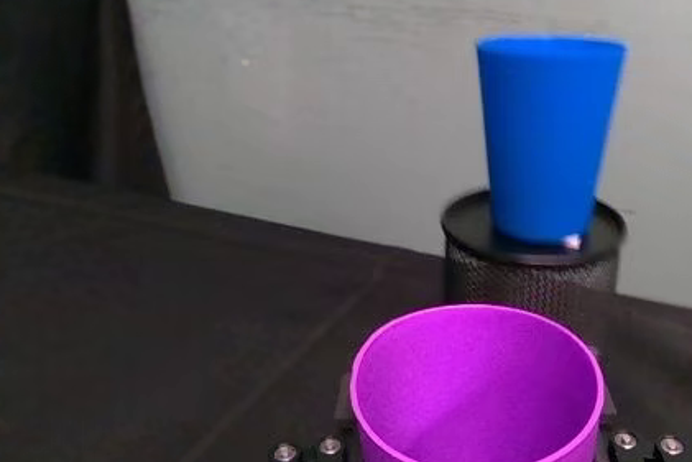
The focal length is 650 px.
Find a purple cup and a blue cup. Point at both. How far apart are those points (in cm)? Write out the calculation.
Purple cup: pixel (479, 397), depth ≈ 16.1 cm
Blue cup: pixel (548, 84), depth ≈ 24.8 cm
Difference in the image plane ≈ 9.7 cm
Depth difference = 24.8 - 16.1 = 8.7 cm
Distance = √(difference in the image plane² + depth difference²) = √(9.7² + 8.7²) = 13.0 cm
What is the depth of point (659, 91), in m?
0.624
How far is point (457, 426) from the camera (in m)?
0.163
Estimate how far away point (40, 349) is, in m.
0.363
